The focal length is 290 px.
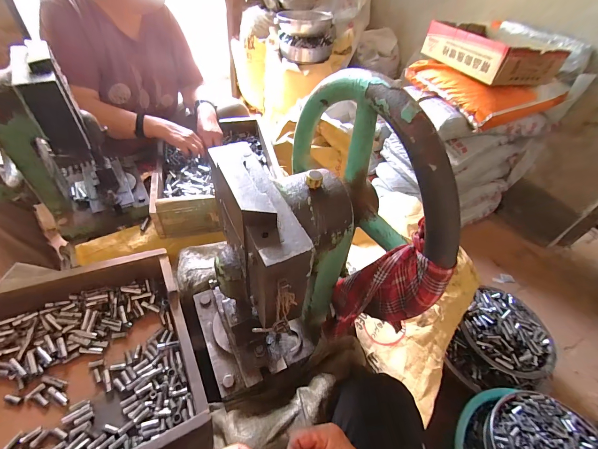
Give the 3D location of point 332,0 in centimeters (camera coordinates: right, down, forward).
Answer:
(19.2, -130.1, 167.4)

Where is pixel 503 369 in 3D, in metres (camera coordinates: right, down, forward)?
(0.582, 0.413, 0.817)

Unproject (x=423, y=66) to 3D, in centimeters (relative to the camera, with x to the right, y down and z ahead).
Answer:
(50.8, -64.6, 117.7)

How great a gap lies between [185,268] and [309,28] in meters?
1.377

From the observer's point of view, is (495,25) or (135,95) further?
(495,25)

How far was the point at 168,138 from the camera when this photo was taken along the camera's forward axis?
0.905 metres

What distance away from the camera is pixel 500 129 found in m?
1.114

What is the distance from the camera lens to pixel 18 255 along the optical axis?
34.51 inches

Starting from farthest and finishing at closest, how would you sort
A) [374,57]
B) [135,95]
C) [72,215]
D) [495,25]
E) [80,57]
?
1. [374,57]
2. [495,25]
3. [135,95]
4. [80,57]
5. [72,215]

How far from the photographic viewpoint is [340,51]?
5.216ft

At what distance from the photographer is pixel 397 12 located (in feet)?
5.340

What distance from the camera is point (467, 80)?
1056mm

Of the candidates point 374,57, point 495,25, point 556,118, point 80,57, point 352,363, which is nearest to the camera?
point 352,363

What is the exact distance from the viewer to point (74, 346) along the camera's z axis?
1.707 feet

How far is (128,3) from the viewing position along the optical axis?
1.696m

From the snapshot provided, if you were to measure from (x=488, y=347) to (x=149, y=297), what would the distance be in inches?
36.37

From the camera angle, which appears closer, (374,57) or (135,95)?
(135,95)

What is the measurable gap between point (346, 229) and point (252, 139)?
80.6 centimetres

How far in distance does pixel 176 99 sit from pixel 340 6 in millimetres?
1214

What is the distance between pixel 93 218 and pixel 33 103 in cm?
31.3

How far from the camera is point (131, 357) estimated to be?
0.532 m

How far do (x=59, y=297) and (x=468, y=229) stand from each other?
5.801 feet

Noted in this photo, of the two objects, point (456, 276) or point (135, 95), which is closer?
point (456, 276)
